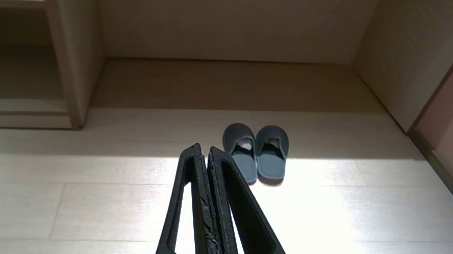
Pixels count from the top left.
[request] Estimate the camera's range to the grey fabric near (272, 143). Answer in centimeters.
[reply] 107.6 centimeters from the camera.
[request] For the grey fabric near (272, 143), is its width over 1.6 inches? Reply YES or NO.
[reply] YES
